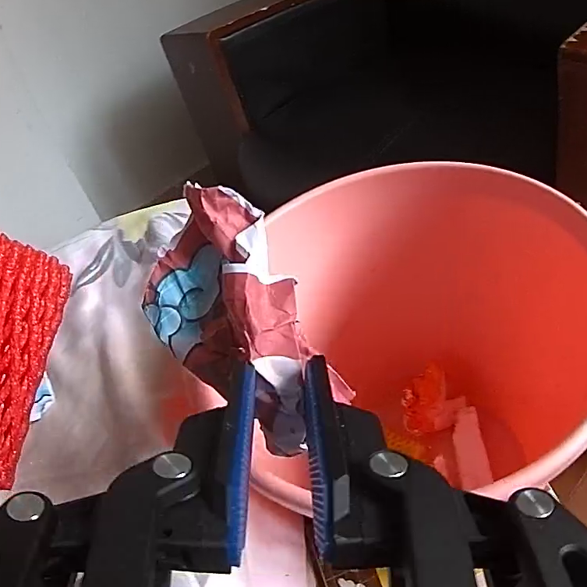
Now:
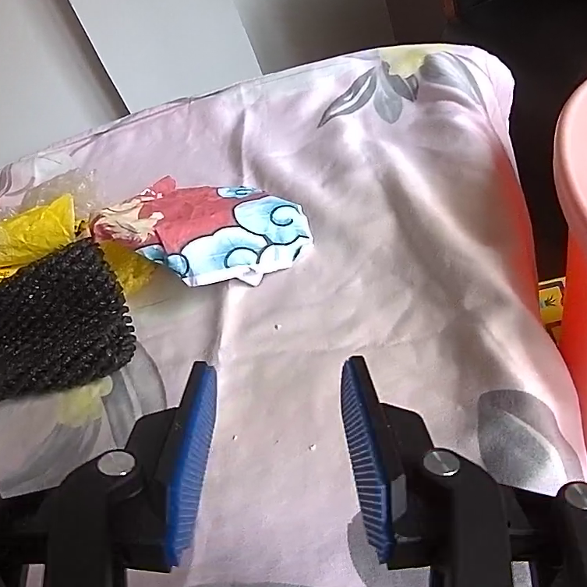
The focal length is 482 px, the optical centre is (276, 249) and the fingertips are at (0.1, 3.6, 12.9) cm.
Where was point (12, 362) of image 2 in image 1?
out of view
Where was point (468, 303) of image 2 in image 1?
[130, 441]
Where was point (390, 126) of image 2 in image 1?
[119, 290]
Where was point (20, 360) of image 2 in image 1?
out of view
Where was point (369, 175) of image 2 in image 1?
[91, 340]
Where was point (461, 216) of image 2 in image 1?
[143, 370]
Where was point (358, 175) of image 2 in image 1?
[85, 341]
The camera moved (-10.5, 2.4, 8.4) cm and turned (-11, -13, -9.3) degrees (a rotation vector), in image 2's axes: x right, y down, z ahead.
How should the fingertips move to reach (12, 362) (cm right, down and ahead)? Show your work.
Same point in image 1: out of view, so can't triangulate
Depth ≈ 21.6 cm
Right of the camera ≈ -13.6 cm
Down from the camera ≈ 5.8 cm
From the fingertips = (right, down, depth) - fingertips = (-13.6, 5.8, 21.6) - (0.1, 3.6, 12.9) = (-13.7, 2.2, 8.7) cm
Would the fingertips close on that exact spot? no
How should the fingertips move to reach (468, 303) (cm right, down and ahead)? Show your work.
Same point in image 1: (130, 441)
Lens distortion: too large to triangulate
Depth ≈ 17.2 cm
Right of the camera ≈ 7.3 cm
Down from the camera ≈ 2.0 cm
From the fingertips = (right, down, depth) - fingertips = (7.3, 2.0, 17.2) - (0.1, 3.6, 12.9) = (7.2, -1.6, 4.3) cm
Would the fingertips close on that exact spot? no
